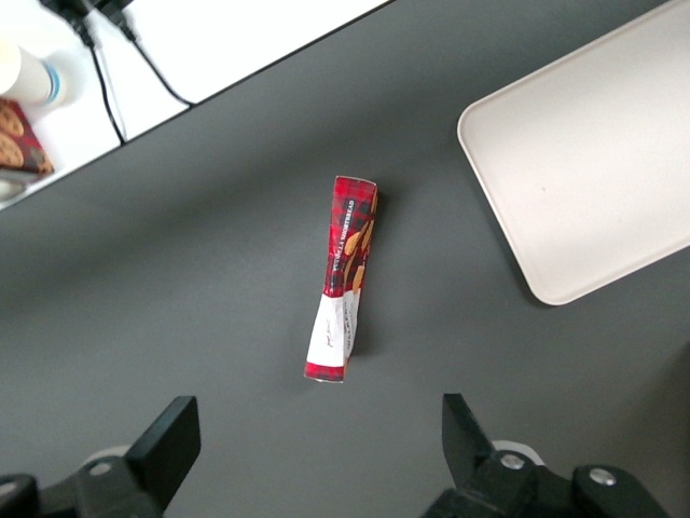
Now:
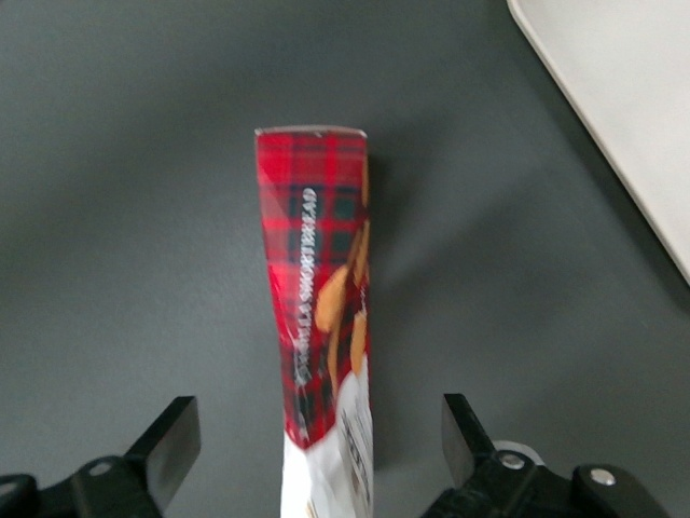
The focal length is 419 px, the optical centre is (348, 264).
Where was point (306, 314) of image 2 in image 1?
[341, 245]
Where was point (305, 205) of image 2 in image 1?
[349, 206]
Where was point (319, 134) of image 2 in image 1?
[359, 181]
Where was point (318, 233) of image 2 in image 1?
[352, 217]
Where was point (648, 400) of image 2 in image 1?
[501, 344]
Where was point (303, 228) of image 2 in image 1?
[347, 214]
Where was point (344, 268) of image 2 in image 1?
[359, 232]
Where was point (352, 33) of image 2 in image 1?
[382, 134]
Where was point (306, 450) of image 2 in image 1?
[331, 297]
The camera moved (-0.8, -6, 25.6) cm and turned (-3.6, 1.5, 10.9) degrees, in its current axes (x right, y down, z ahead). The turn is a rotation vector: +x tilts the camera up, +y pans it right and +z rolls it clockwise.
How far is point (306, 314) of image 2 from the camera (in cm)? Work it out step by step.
Same point in image 1: (341, 245)
Lens distortion: small
Corrected for the turn = (341, 245) rotated by (3.6, -1.5, -10.9) degrees = (324, 221)
Parallax in y = 221 - 314 = -93 px
Pixels from centre = 221 - 264 = -43 px
Depth = (focal length * move down - pixels from centre * move ahead) / parallax = (419 * (-6) - (-43) * 25.6) / (-93) = (-2514 - (-1100.8)) / (-93) = -1413.2 / (-93) = 15.2 cm
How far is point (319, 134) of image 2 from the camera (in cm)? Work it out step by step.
Same point in image 1: (359, 181)
Lens distortion: small
Corrected for the turn = (359, 181) rotated by (3.6, -1.5, -10.9) degrees = (330, 154)
Parallax in y = 154 - 134 = 20 px
Pixels from centre = 154 - 264 = -110 px
Depth = (focal length * move down - pixels from centre * move ahead) / parallax = (419 * (-6) - (-110) * 25.6) / 20 = (-2514 - (-2816)) / 20 = 302 / 20 = 15.1 cm
